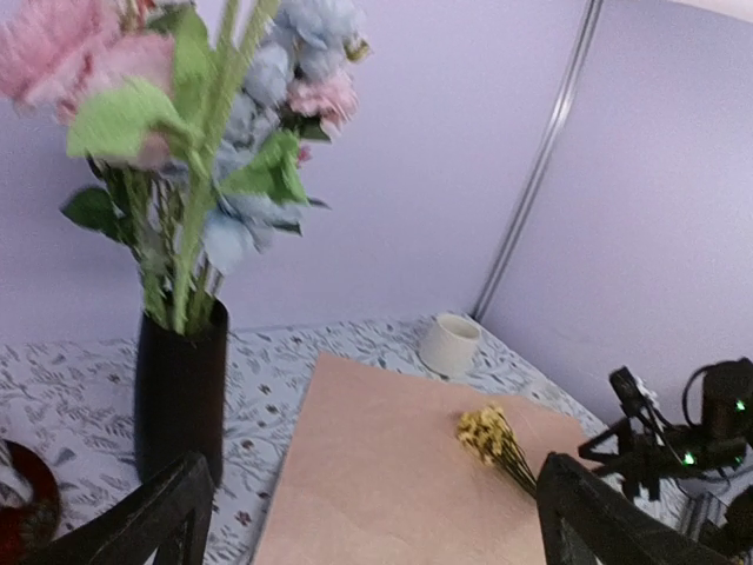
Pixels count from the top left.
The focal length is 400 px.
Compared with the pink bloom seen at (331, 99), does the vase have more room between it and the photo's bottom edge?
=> no
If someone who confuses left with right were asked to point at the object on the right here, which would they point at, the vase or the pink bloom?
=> the vase
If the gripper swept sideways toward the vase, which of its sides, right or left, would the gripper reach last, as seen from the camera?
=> left
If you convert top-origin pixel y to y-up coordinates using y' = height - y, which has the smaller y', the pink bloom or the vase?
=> the vase
